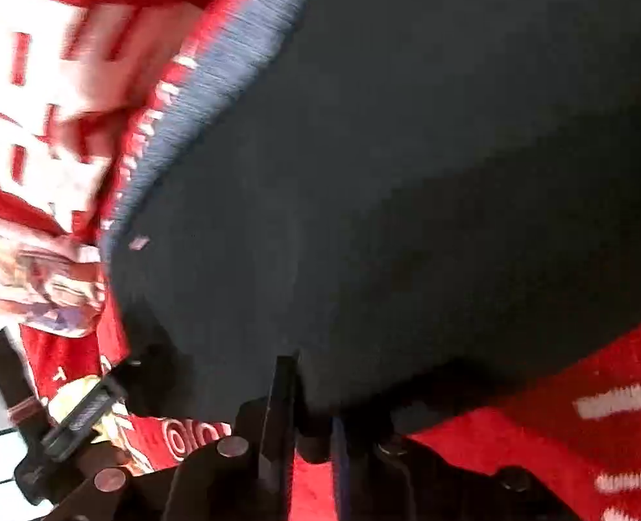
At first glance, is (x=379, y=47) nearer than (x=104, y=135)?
Yes

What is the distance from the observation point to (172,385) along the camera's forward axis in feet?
0.849

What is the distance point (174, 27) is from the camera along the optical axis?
24.4cm

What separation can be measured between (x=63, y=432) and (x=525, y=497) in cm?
27.4

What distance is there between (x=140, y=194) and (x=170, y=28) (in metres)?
0.127

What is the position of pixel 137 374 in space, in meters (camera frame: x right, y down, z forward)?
(-0.135, 0.085, 0.266)

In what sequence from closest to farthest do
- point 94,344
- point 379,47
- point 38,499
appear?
1. point 379,47
2. point 38,499
3. point 94,344

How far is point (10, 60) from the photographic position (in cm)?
20.5

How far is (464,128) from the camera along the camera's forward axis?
99 millimetres

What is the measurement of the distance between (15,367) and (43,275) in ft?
0.899

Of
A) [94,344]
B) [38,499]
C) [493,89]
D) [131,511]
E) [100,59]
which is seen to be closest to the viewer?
[131,511]

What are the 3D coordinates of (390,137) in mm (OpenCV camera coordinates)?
(22, -39, 121)

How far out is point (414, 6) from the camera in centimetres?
9.9

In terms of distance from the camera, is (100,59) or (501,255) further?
(100,59)

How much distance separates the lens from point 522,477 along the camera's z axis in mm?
65

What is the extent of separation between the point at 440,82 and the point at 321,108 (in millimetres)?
53

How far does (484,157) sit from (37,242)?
53.5cm

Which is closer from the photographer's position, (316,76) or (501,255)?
(501,255)

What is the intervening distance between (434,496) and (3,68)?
36.4cm

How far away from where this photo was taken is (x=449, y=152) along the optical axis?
0.345 feet

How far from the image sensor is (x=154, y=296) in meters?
0.266

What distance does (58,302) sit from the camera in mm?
475

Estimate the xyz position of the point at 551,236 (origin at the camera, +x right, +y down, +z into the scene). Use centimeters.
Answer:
(5.8, -0.6, 8.8)
